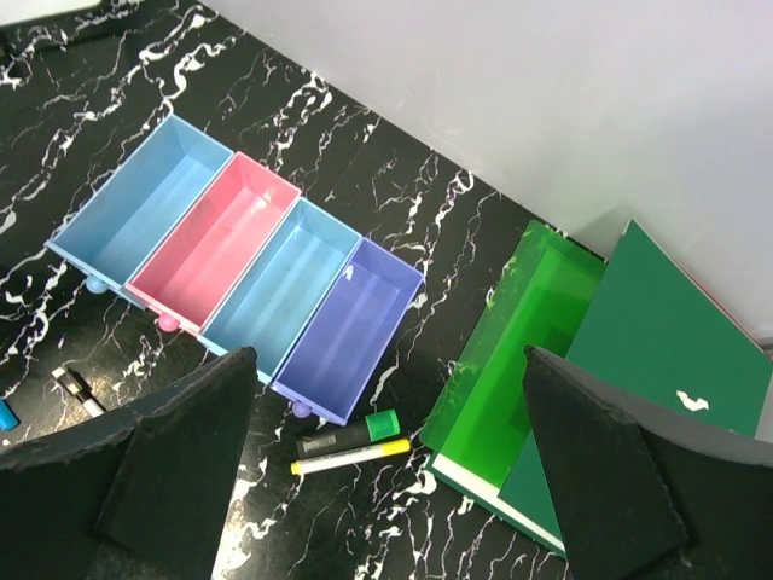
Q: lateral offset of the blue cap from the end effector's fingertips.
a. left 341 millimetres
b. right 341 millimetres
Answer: a.
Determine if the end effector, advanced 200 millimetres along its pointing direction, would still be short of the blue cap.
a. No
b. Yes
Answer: a.
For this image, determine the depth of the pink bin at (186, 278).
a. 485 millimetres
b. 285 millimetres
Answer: a.
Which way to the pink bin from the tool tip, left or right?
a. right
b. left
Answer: b.
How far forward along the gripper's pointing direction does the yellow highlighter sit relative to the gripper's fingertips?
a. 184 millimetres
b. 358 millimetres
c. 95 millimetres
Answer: c.
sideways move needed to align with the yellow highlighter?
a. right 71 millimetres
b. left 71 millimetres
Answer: b.
